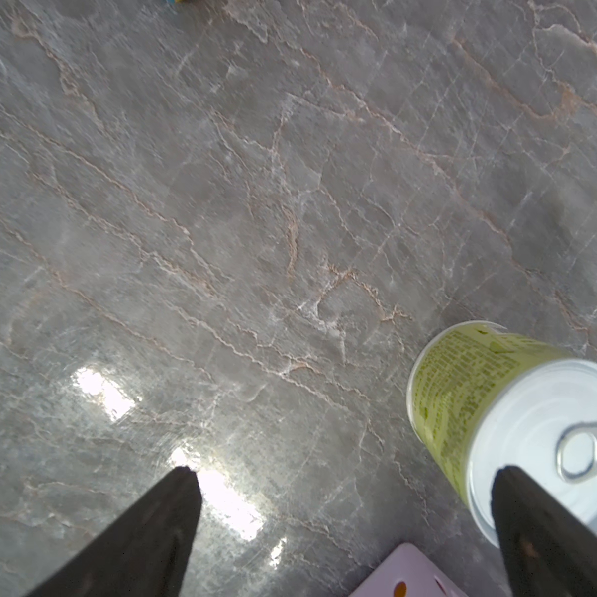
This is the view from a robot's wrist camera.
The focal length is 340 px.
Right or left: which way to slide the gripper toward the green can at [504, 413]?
right
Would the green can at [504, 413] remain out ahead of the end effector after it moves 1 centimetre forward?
yes
